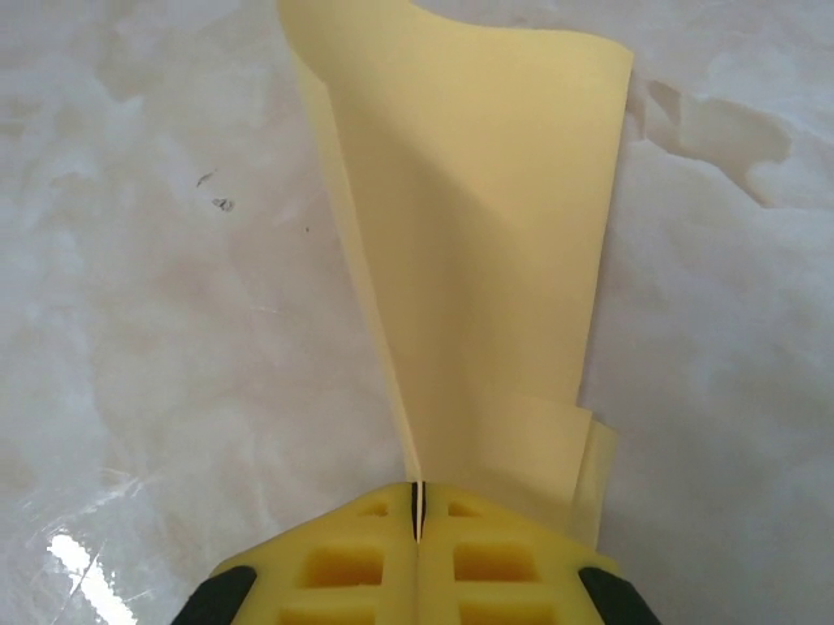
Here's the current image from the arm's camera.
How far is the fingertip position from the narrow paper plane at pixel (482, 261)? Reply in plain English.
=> It measures 5.7 cm.
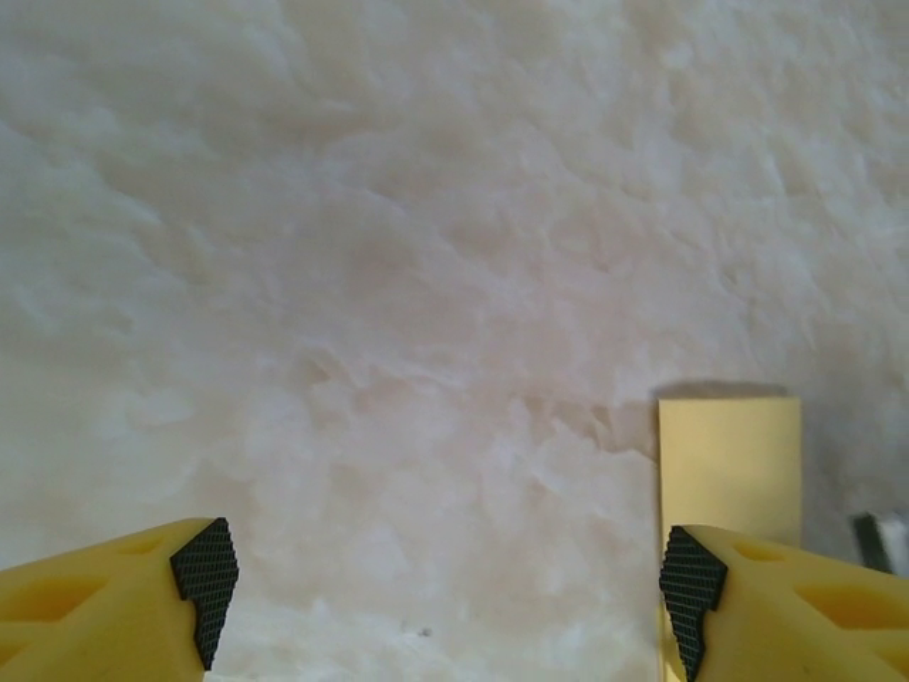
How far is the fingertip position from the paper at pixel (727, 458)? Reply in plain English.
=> It measures 22.8 cm.
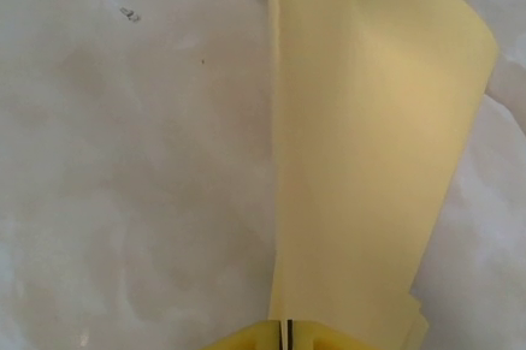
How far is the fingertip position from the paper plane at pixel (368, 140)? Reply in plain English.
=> It measures 5.7 cm.
